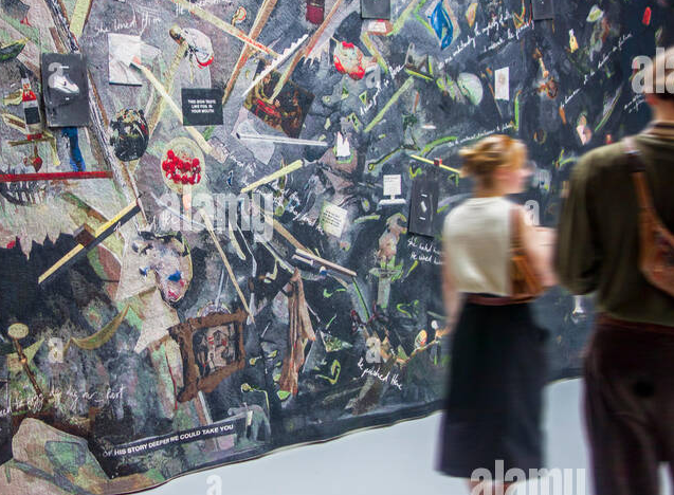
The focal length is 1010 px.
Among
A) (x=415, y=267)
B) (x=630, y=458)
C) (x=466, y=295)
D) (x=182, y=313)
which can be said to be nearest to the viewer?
(x=630, y=458)

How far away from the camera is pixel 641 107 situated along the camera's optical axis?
22.0ft

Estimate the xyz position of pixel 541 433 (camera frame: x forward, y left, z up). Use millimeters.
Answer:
(3355, -650, -599)

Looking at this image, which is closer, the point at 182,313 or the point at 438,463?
the point at 438,463

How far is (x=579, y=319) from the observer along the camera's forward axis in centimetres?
619

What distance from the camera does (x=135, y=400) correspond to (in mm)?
3877

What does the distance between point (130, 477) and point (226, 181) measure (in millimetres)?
1275

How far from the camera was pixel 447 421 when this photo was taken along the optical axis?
11.1ft

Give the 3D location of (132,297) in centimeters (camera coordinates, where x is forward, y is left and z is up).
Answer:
(387, 79, -20)

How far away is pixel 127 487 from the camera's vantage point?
12.5 feet

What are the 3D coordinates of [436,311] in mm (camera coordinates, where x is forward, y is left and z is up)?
(5241, -497, -326)

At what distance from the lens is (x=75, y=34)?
367 cm

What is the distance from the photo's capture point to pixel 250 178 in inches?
170

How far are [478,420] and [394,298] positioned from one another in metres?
1.73

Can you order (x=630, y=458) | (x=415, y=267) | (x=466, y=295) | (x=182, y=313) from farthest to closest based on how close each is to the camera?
(x=415, y=267) > (x=182, y=313) > (x=466, y=295) > (x=630, y=458)

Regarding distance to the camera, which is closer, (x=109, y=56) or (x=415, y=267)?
(x=109, y=56)

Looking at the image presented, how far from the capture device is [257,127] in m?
4.36

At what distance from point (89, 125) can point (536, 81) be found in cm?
297

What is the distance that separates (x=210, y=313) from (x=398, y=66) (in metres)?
1.64

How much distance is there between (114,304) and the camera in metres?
3.81

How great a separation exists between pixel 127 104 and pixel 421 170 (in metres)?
1.79

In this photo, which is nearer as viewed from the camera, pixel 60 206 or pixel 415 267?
pixel 60 206

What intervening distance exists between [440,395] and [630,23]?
9.14ft
